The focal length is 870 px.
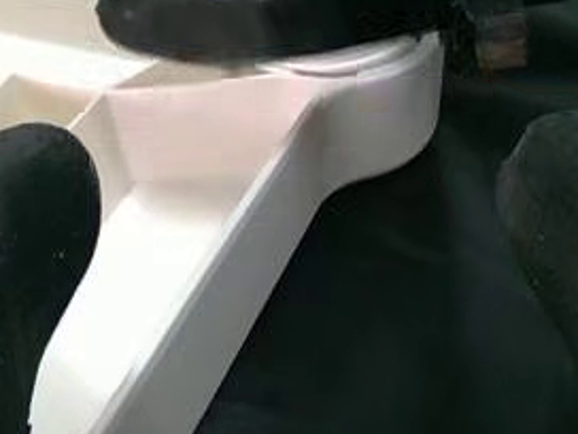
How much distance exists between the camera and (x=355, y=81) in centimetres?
18.0

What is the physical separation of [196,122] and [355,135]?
36mm

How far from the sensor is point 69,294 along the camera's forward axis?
9.1 cm

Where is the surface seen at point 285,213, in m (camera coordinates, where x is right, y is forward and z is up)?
(-0.001, 0.182, 0.001)

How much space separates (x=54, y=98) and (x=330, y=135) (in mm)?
65

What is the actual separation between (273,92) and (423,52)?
0.033 meters

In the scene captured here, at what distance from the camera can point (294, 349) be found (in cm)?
18.5

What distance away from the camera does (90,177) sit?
3.78 inches

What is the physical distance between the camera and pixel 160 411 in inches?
5.99

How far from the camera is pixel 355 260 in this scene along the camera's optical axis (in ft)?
0.652

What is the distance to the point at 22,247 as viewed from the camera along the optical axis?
0.077 m

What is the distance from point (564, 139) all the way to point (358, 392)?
0.097 metres

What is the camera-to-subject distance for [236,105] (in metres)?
0.188

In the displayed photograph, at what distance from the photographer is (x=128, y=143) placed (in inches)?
8.00

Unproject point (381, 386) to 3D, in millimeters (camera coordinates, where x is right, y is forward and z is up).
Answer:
(18, 179, -33)

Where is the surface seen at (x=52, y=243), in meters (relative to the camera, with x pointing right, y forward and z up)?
(-0.023, 0.084, -0.003)
